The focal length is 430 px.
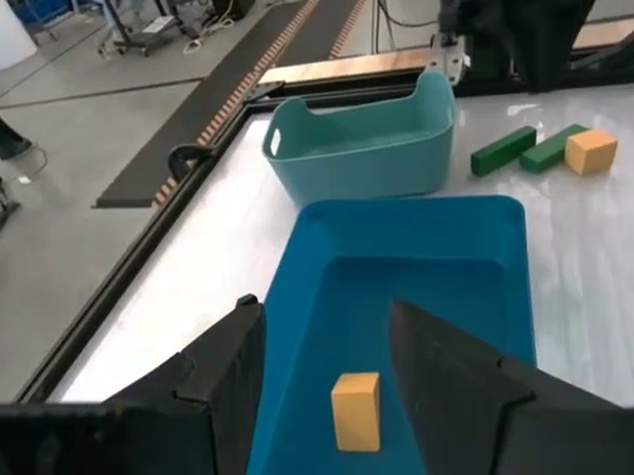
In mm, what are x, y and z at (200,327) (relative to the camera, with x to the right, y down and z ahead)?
(-116, 90, 417)

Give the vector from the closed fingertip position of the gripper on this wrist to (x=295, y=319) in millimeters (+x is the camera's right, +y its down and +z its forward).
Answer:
(-23, 53, 267)

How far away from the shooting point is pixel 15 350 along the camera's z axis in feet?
5.519

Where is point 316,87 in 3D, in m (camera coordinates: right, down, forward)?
(-0.002, -0.252, 0.724)

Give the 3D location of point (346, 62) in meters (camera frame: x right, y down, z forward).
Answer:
(0.052, -0.314, 0.775)

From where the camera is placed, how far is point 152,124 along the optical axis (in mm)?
2928

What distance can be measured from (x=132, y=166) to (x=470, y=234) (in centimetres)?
254.6

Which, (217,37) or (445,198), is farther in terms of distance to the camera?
(217,37)

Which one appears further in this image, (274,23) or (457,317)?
(274,23)

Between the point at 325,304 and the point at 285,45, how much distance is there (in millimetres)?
3316

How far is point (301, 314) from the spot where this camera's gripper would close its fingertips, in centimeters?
28.5

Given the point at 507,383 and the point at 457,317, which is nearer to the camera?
the point at 507,383

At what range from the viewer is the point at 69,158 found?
2881mm

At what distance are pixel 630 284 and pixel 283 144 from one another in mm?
381

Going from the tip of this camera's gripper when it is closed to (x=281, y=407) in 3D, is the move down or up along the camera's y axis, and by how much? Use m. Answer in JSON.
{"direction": "down", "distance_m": 0.115}

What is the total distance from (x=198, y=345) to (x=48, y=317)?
82.03 inches

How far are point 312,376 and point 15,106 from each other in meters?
4.970

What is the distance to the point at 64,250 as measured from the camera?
2118 mm

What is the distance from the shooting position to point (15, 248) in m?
2.246

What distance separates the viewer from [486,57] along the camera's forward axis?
0.570 metres

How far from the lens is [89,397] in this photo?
15.25 inches

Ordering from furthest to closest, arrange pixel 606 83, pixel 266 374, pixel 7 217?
pixel 7 217
pixel 606 83
pixel 266 374

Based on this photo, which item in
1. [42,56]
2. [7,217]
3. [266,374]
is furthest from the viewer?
[42,56]

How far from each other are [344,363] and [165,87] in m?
3.508

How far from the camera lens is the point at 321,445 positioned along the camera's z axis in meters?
0.310

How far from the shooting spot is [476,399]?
67 millimetres

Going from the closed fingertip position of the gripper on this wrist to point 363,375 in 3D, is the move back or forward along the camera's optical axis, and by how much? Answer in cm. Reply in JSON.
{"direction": "forward", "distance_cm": 21.4}
